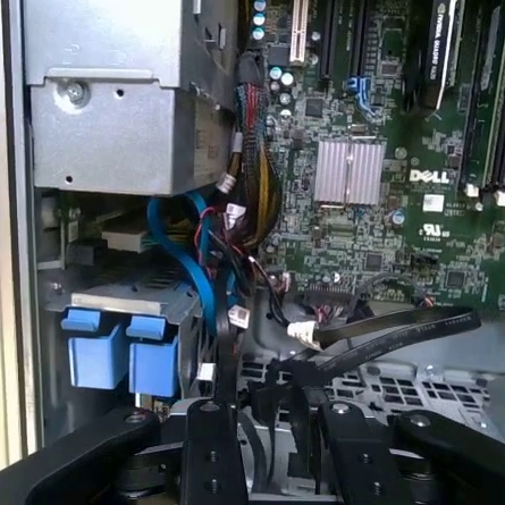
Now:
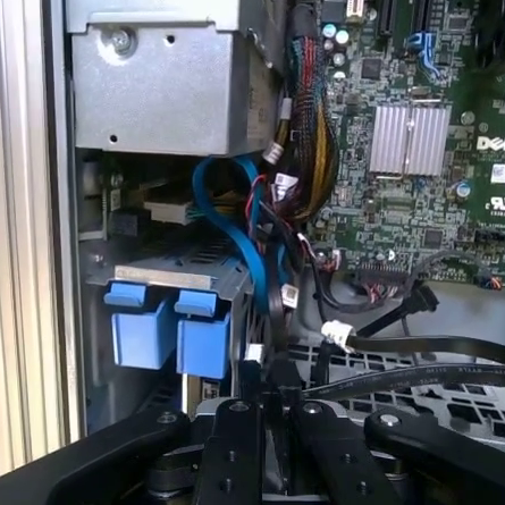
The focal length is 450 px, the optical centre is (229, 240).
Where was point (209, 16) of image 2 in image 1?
[154, 74]
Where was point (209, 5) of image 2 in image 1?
[153, 64]
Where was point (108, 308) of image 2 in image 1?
[65, 332]
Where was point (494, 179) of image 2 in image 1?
[425, 208]
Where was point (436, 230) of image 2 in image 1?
[376, 254]
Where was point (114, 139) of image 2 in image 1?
[69, 179]
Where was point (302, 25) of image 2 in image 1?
[246, 72]
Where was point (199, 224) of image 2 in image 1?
[154, 251]
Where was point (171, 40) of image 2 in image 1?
[121, 93]
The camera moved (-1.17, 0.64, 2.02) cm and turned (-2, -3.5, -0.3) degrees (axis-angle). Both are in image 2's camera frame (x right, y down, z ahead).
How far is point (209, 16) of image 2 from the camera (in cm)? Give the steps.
In image 1: (154, 74)
Lens distortion: small
Without the rotation = (154, 74) rotated by (2, 3.5, 0.3) degrees = (182, 57)
Disparity in y = 57 - 16 = 41 px
Pixels from centre = 57 - 240 = -183 px
Depth = (focal length * move down - pixels from centre * move ahead) / disparity = (450 * 0.64 - (-183) * 2.02) / 41 = (288 - (-369.66)) / 41 = 657.66 / 41 = 16.0 cm
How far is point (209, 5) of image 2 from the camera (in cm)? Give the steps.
In image 1: (153, 64)
Lens distortion: small
Without the rotation = (153, 64) rotated by (2, 3.5, 0.3) degrees = (181, 47)
Disparity in y = 47 - 5 = 42 px
Pixels from centre = 47 - 240 = -193 px
Depth = (focal length * move down - pixels from centre * move ahead) / disparity = (450 * 0.64 - (-193) * 2.02) / 42 = (288 - (-389.86)) / 42 = 677.86 / 42 = 16.1 cm
